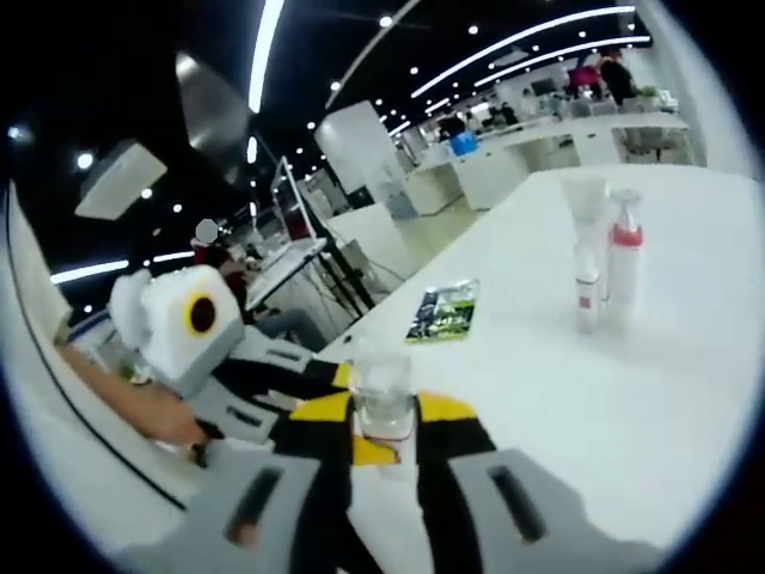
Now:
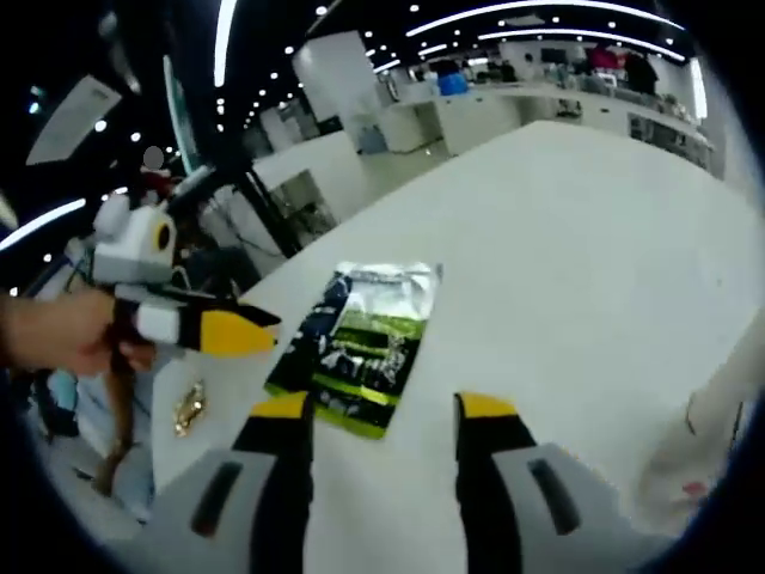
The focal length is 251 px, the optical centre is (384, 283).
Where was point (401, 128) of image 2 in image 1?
[425, 191]
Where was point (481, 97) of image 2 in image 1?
[489, 151]
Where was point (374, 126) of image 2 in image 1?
[400, 192]
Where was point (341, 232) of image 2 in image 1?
[420, 275]
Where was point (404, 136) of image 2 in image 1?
[429, 199]
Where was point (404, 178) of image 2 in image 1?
[436, 238]
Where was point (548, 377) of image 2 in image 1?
[526, 303]
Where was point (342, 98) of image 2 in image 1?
[366, 168]
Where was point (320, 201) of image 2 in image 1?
[368, 267]
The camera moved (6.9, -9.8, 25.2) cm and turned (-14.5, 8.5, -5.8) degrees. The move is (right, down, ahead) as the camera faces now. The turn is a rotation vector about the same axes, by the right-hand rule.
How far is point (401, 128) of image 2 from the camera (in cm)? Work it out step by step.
Same point in image 1: (425, 191)
Lens distortion: too large to triangulate
Depth ≈ 293.1 cm
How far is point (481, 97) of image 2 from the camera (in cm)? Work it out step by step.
Same point in image 1: (489, 151)
Lens distortion: too large to triangulate
Depth ≈ 168.7 cm
